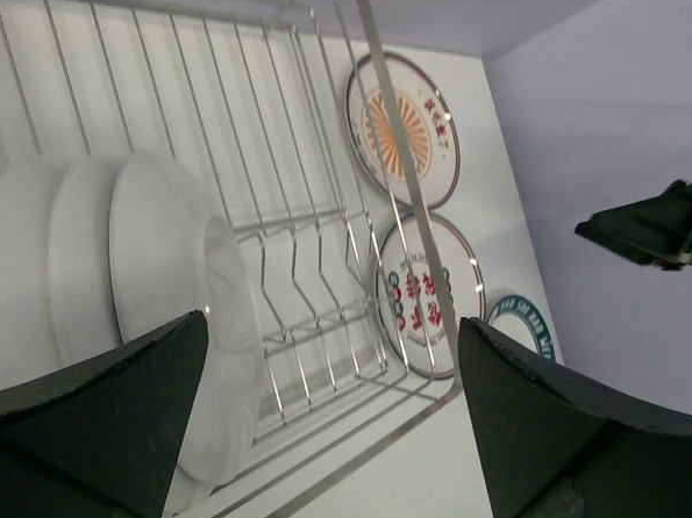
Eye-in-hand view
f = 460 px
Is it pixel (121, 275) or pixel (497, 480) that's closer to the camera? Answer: pixel (497, 480)
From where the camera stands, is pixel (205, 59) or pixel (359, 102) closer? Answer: pixel (205, 59)
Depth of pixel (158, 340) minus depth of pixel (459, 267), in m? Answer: -0.481
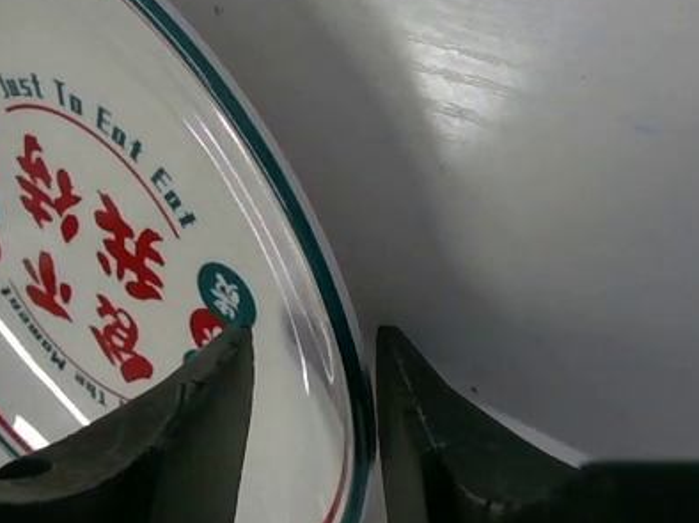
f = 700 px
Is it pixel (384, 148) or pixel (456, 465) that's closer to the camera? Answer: pixel (456, 465)
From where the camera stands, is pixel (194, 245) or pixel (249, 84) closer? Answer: pixel (249, 84)
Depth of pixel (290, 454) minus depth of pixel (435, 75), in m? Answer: 0.058
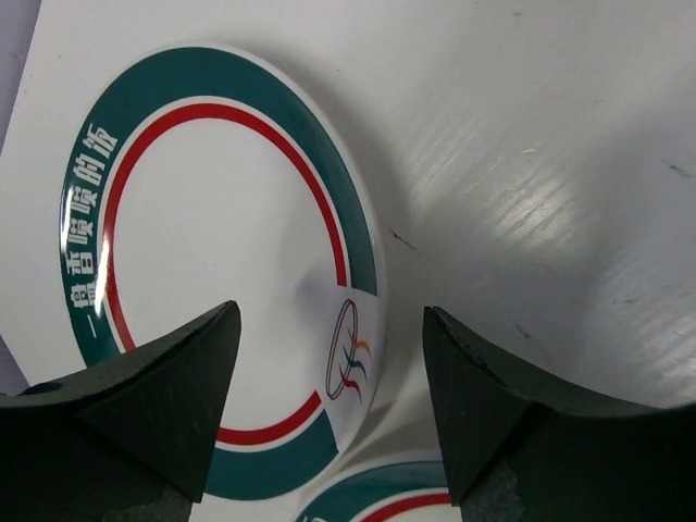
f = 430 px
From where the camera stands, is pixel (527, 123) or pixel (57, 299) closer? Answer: pixel (527, 123)
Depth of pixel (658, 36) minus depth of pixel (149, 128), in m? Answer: -0.092
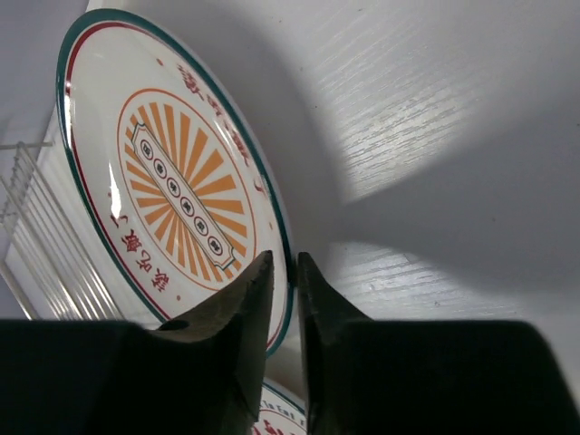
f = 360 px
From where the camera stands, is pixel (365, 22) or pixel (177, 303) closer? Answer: pixel (365, 22)
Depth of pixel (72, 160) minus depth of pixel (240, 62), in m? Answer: 0.104
